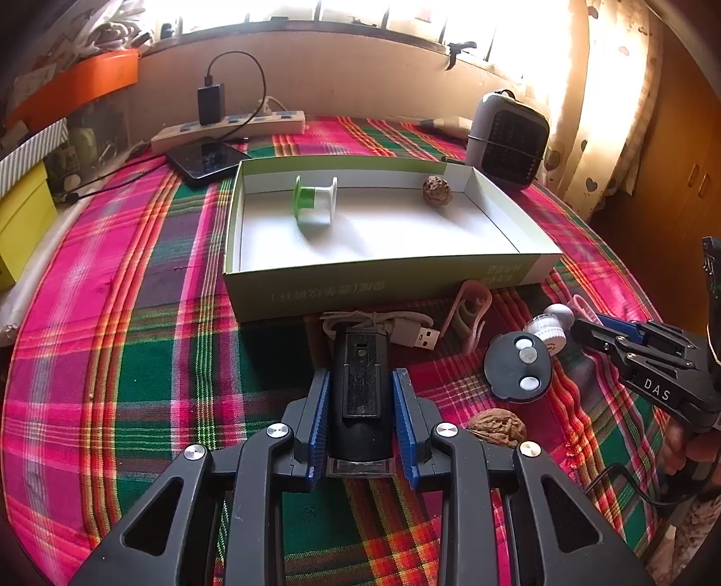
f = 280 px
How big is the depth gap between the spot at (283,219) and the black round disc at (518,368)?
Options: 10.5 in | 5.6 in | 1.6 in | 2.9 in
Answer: 2.9 in
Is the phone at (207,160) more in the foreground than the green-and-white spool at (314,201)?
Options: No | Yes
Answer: No
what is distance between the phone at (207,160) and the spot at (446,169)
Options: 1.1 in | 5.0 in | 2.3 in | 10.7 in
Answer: 10.7 in
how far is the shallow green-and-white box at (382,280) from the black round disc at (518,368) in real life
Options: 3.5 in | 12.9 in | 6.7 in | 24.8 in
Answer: 3.5 in
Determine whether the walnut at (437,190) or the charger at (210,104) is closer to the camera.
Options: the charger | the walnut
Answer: the walnut
